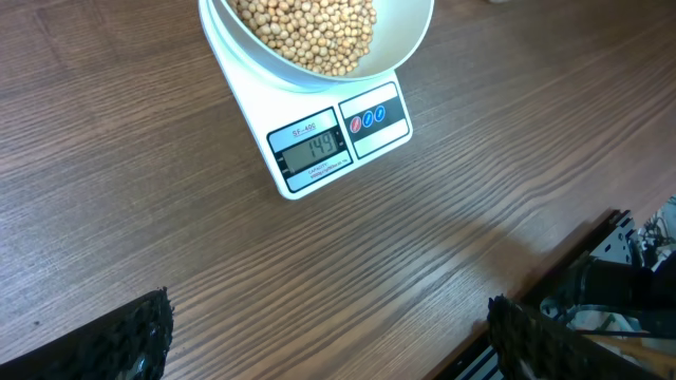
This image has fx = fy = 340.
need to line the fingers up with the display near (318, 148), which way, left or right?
Left.
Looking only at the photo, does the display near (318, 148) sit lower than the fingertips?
No.
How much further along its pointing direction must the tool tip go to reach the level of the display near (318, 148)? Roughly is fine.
22 cm.
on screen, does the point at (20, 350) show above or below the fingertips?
Below.
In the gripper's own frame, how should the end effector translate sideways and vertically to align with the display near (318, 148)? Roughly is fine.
Left by 2 cm, then down by 3 cm.
